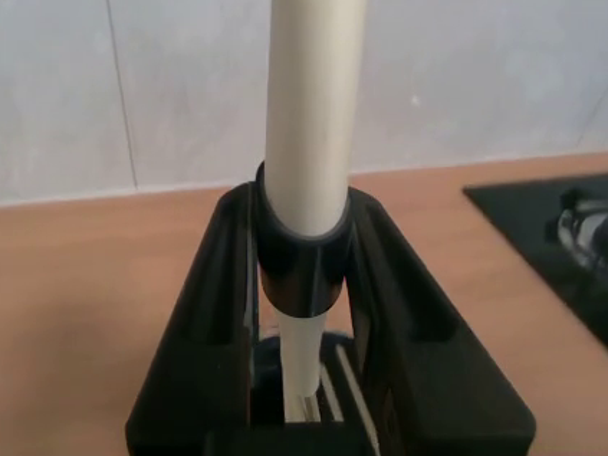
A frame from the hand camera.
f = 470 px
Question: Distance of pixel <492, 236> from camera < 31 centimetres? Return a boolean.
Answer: False

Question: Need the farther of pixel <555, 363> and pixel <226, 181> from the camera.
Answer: Pixel <226, 181>.

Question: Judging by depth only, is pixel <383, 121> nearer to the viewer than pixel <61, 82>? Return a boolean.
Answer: False

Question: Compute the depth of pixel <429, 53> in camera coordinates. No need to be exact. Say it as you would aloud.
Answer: Sixty-nine centimetres.

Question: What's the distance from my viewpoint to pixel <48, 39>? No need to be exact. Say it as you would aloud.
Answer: Fifty-two centimetres.

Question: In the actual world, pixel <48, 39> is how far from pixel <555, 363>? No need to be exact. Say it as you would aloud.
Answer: Sixty-seven centimetres.

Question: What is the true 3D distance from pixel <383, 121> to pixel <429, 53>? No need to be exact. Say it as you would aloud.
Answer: Eleven centimetres.

